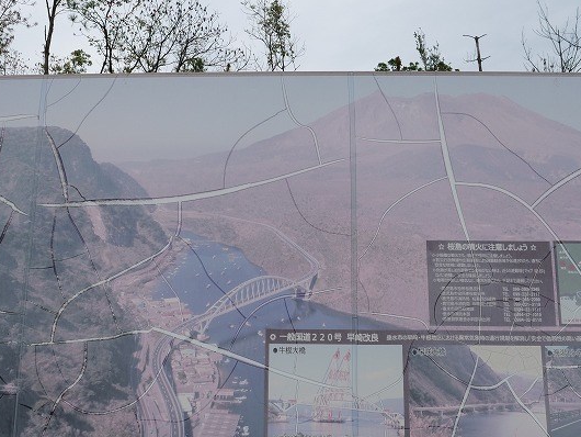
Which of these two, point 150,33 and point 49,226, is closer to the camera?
point 49,226

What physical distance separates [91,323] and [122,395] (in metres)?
0.36

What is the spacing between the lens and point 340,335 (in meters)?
2.95

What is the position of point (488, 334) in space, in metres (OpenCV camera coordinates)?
(0.87, 0.51, 2.95)

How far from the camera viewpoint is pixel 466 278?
3.02 m

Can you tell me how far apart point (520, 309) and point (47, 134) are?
2.37 m

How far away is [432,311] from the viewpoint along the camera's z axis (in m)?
2.97

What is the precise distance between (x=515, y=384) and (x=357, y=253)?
0.89 metres

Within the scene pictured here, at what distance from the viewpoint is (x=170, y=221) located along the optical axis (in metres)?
3.14

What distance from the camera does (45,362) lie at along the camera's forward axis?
300 cm

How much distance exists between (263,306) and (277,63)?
12.0 meters

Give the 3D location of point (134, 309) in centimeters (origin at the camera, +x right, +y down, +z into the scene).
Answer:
(-71, 41, 302)

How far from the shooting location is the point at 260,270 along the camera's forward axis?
3051mm

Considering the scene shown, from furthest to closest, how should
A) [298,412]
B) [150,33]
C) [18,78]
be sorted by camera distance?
[150,33], [18,78], [298,412]

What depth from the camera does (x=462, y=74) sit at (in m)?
3.36

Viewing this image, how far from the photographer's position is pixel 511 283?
3.01m

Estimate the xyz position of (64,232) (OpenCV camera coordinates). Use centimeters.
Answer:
(-107, 7, 313)

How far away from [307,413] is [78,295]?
1176mm

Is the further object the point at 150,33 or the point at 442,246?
the point at 150,33

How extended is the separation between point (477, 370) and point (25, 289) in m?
2.09

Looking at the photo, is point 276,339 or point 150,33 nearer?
point 276,339

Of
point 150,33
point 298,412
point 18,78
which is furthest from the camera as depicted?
point 150,33

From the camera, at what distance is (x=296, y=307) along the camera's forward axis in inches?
118
